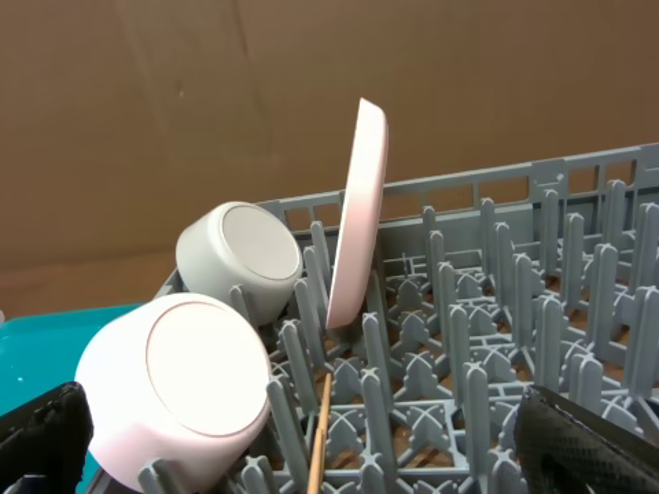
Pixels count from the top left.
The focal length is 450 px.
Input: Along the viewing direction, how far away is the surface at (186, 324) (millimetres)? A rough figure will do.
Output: 253 millimeters.
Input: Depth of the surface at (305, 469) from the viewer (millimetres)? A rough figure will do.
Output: 265 millimeters.
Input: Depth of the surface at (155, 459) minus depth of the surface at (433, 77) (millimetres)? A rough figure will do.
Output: -322 millimeters.
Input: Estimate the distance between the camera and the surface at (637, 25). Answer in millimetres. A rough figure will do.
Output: 490 millimeters.
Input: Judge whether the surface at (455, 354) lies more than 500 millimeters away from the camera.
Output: No.
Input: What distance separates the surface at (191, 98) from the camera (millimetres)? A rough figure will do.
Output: 574 millimeters.
